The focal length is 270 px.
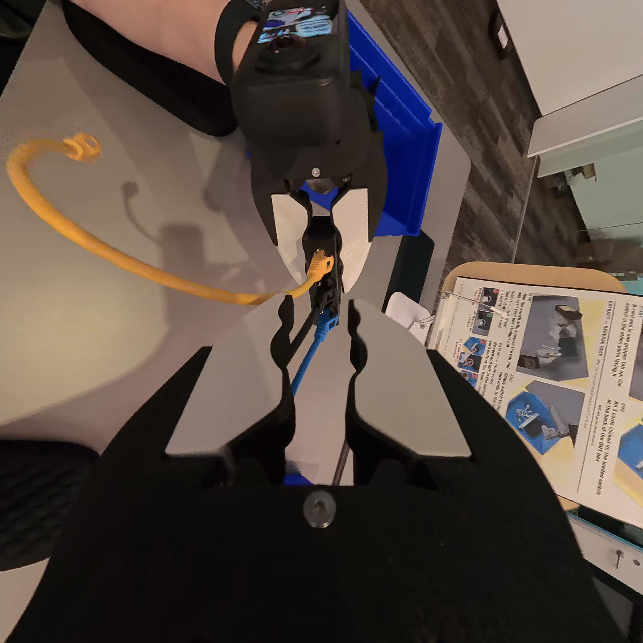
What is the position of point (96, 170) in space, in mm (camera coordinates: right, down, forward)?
(-250, -168, 300)

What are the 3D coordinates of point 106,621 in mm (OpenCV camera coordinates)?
(-29, 41, 37)

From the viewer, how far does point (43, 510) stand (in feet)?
0.936

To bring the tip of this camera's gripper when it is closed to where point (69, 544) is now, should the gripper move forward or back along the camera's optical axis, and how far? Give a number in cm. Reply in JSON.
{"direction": "back", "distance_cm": 9.6}

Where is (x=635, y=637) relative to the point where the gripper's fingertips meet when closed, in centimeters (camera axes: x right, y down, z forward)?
(60.9, 62.2, 38.0)

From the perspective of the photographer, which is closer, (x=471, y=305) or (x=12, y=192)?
(x=12, y=192)

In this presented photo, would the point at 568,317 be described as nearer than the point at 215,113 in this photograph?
No

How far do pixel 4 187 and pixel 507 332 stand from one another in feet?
2.111

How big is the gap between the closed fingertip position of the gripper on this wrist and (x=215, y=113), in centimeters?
35.5

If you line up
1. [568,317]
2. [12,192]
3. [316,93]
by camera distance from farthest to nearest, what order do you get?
[568,317], [12,192], [316,93]

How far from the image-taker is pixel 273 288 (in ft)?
1.426

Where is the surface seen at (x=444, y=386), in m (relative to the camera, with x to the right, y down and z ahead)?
(0.036, 0.019, 0.079)

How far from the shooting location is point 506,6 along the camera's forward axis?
6.589 feet

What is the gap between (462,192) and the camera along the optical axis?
0.721 metres

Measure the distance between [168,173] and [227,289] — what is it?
6.31 inches

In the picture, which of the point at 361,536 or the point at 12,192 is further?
the point at 12,192

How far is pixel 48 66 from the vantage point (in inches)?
10.69

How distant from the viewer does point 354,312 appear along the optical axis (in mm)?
114

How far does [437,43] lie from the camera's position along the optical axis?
1.736 meters

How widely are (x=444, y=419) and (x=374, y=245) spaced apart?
524mm

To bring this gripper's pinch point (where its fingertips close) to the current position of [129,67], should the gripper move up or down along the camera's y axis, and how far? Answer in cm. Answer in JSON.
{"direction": "up", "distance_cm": 26.8}

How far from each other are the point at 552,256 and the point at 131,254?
445.4 centimetres

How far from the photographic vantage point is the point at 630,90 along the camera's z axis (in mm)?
2187

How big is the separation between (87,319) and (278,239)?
25.6 cm

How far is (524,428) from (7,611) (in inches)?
25.89

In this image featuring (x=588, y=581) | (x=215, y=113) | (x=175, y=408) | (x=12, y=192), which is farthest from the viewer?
(x=215, y=113)

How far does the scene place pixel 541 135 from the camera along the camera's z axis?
2.629 meters
